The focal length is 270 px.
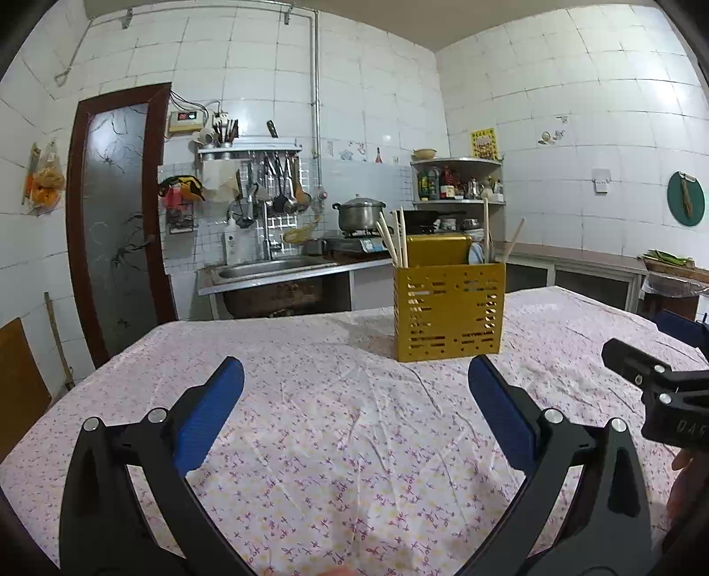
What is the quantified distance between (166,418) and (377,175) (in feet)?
6.42

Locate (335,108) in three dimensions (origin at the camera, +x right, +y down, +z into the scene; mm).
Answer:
(-126, -1163, 1570)

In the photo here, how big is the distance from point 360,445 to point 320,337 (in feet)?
0.81

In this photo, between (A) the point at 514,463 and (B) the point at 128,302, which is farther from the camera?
(B) the point at 128,302

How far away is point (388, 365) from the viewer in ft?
1.14

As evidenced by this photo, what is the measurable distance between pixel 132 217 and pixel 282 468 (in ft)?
4.93

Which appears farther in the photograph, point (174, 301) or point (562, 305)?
point (174, 301)

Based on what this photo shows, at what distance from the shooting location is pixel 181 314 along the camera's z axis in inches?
50.58

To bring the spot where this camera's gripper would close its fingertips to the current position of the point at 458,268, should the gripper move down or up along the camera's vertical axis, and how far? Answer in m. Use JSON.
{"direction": "up", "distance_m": 0.053}

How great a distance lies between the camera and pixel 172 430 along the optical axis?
0.06 meters

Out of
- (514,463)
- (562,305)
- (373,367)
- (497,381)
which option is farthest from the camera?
(562,305)

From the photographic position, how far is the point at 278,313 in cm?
109.7

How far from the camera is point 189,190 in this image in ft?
3.64

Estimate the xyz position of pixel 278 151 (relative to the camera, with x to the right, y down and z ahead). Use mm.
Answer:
(-421, -731, 1364)

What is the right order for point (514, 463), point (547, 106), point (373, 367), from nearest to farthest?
point (514, 463) → point (373, 367) → point (547, 106)

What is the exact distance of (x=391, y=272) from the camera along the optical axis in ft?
4.39

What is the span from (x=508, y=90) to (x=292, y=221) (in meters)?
1.98

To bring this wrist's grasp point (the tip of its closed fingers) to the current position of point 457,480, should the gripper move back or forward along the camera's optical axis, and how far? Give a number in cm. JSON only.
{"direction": "forward", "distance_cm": 2.6}

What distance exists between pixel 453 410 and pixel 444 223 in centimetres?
197.7

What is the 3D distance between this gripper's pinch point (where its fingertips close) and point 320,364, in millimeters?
241

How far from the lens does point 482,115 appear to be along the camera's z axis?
5.920 feet

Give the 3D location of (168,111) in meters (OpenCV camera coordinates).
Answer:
(-1.023, -0.941, 1.022)

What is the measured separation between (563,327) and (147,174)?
1736 millimetres

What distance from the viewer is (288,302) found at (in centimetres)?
109.3

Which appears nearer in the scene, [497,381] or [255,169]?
[497,381]

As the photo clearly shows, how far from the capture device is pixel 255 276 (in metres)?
0.94

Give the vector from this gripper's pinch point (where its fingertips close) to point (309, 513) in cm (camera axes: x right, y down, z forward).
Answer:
(-3.1, 12.5, 0.7)
